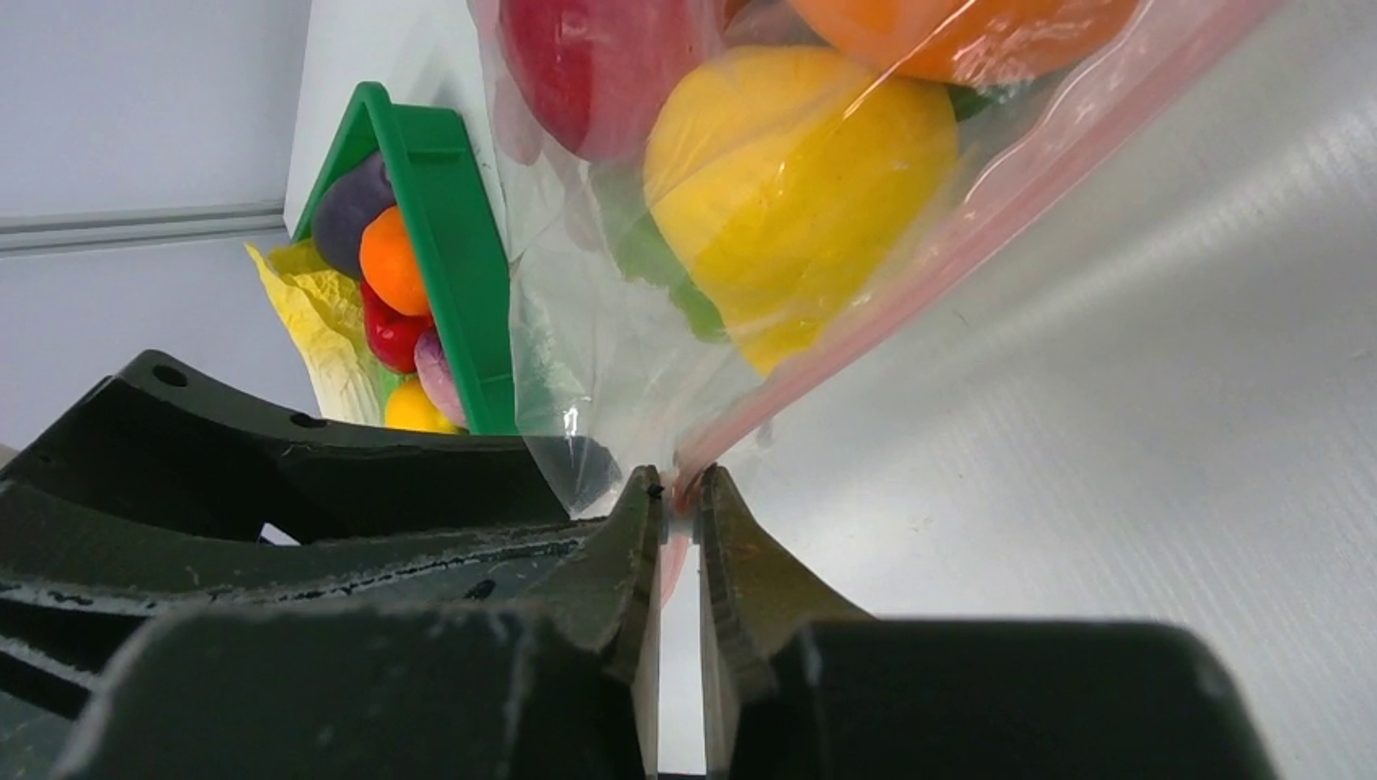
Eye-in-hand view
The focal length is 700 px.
- Scanning the photo bottom row first and moving up, which gets encountered later, the red apple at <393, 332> or the yellow fruit at <801, 155>?
- the yellow fruit
- To list the red apple after the yellow fruit at <801, 155> when naming things across the image from one edge to the other, which edge, right or left, do you begin at?
- right
- If crop_x is updated from the orange at <388, 267>'s center x to the yellow fruit at <801, 155>'s center x, does the crop move toward the right or left?
- right
- With two side-by-side cameras at this spot, which would have the bigger pixel offset between views: the yellow fruit at <801, 155> or the orange at <388, 267>?
- the yellow fruit
- Suppose one were moved onto the camera's line of sight to the other, both keeping their distances. Which of the yellow fruit at <801, 155> or the red apple would do the blocking?
- the yellow fruit
